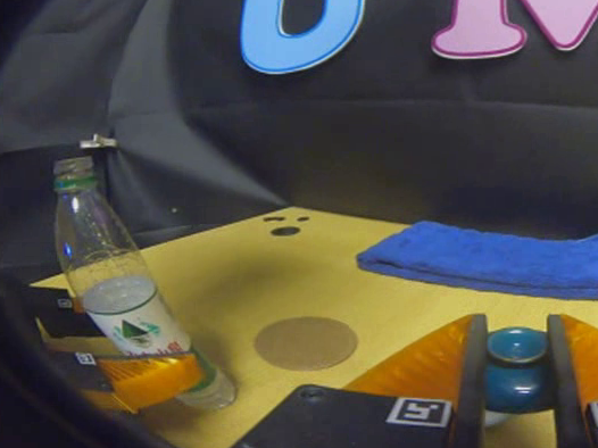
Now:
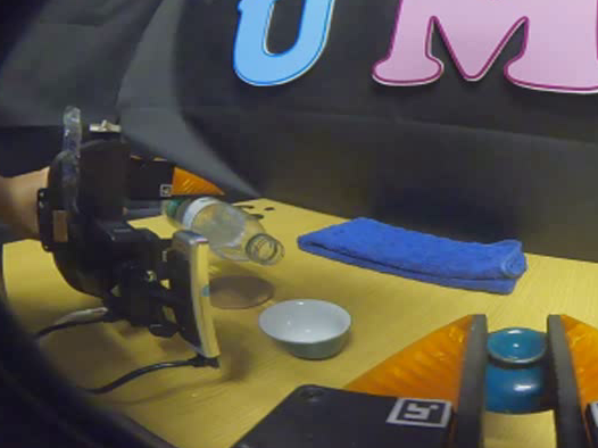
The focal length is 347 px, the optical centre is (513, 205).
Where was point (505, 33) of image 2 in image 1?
out of view
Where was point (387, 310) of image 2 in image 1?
hidden
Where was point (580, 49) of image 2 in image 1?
out of view
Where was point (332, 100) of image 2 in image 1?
[377, 84]
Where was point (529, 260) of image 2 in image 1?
out of view
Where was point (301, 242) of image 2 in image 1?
[363, 261]
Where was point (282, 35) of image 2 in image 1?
[302, 13]
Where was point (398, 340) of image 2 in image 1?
hidden
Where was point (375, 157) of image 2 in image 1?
[442, 147]
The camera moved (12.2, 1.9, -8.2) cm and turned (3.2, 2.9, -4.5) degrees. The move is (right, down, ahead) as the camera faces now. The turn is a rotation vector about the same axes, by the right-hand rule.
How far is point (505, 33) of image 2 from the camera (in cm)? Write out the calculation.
In image 1: out of view, so can't triangulate
Depth by eye ≈ 43.6 cm
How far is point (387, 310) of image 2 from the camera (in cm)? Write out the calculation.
In image 1: hidden, so can't triangulate
Depth by eye ≈ 35.0 cm
